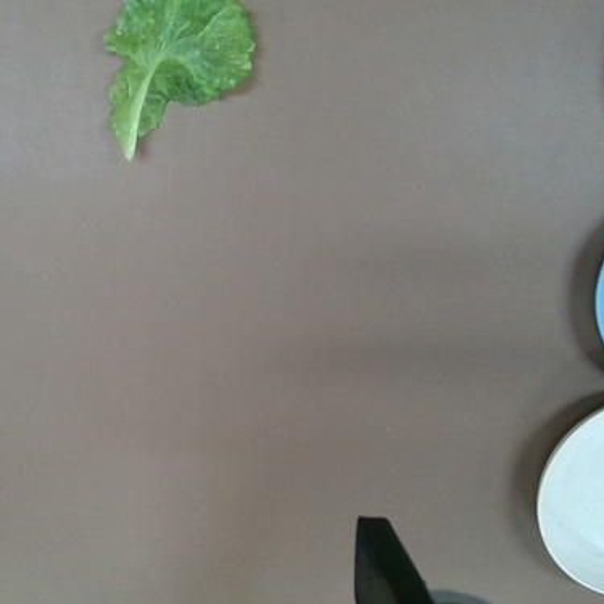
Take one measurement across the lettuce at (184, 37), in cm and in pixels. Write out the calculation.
Physical size ≈ 13.5 cm
Opposite edges: (110, 90), (237, 1)
Apparent size = √((237 − 110)² + (90 − 1)²) = 155 px
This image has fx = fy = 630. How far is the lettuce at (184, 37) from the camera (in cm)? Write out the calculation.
Depth = focal length × physical size / apparent size = 630 × 13.5 / 155 = 54.9 cm
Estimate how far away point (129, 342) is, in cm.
62.5
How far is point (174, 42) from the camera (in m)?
0.55
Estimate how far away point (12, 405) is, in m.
0.65
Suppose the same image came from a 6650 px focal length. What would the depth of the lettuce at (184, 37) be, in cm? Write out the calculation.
Depth = focal length × physical size / apparent size = 6650 × 13.5 / 155 = 579.2 cm
